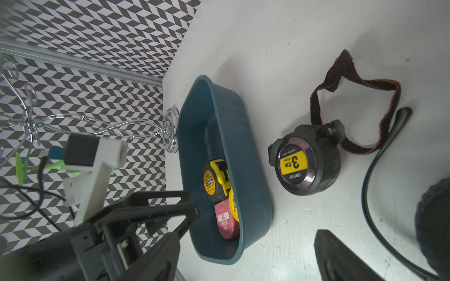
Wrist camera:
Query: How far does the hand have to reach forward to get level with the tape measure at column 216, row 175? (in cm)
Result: 15.1 cm
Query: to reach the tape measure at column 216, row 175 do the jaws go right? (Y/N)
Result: N
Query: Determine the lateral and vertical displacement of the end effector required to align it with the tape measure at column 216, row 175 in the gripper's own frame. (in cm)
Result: left by 2.9 cm, down by 7.1 cm
